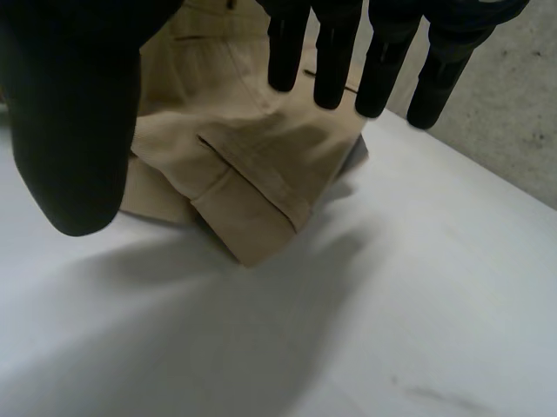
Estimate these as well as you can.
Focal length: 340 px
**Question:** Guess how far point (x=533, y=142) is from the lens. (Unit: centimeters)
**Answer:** approximately 50.8 centimeters

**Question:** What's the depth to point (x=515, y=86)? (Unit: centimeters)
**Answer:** approximately 50.6 centimeters

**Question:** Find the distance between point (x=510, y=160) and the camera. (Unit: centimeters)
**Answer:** approximately 53.1 centimeters

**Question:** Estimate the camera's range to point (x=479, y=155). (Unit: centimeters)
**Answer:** approximately 55.4 centimeters

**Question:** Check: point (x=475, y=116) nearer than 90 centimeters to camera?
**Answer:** yep

